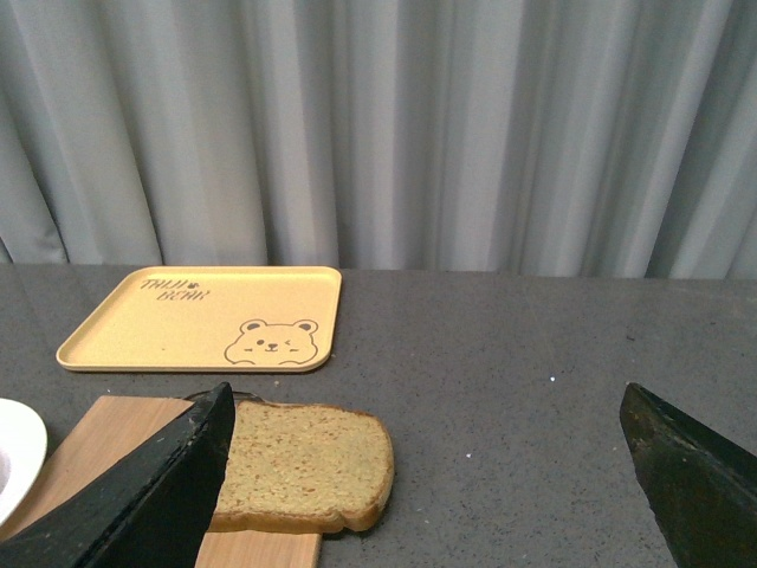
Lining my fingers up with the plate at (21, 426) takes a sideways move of 0.318 m left.
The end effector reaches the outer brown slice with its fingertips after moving 0.062 m left, 0.238 m down and 0.176 m forward.
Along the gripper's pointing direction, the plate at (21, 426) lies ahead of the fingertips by 0.213 m.
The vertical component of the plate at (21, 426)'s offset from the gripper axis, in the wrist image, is 0.235 m down.
